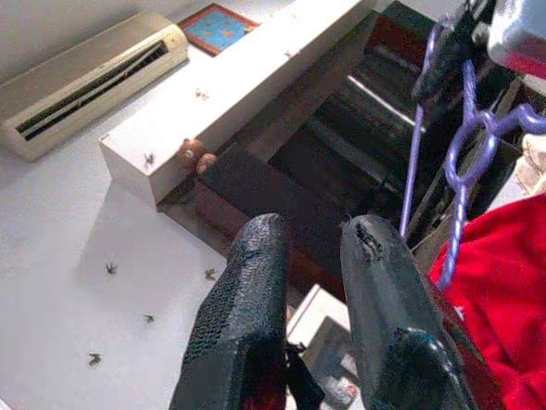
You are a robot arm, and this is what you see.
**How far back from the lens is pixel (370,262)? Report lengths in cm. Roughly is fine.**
7 cm

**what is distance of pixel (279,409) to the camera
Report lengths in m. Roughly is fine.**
0.07 m

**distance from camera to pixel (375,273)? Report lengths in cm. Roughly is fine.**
7 cm

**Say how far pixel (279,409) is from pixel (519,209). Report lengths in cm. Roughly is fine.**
23 cm

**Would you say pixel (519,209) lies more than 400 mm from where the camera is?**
no

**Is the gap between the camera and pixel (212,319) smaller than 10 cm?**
yes

